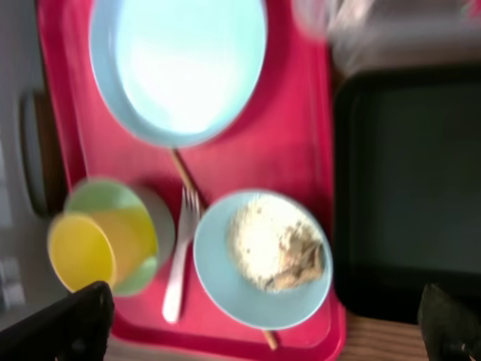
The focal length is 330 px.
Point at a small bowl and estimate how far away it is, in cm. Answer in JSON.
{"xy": [265, 310], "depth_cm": 29.7}
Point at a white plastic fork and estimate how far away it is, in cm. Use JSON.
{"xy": [191, 211], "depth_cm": 32.9}
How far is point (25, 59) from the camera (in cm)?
35.7
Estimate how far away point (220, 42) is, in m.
0.29
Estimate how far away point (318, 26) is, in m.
0.26
